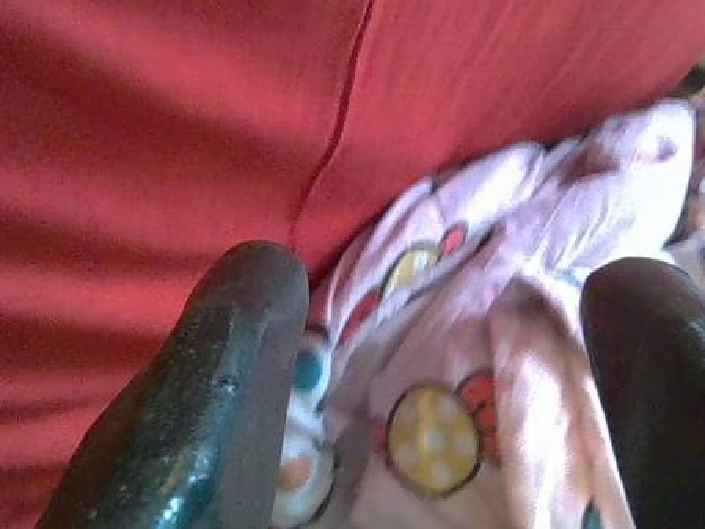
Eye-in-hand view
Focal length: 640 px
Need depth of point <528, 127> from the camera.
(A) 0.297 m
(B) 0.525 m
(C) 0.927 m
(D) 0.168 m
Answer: B
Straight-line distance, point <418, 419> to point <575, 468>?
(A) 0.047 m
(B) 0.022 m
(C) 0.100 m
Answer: C
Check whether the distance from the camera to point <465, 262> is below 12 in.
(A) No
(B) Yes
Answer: A
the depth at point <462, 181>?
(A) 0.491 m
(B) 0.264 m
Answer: A
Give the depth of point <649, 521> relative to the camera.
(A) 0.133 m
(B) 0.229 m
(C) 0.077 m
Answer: C
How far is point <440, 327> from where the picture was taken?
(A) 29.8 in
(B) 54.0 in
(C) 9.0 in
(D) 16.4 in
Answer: D
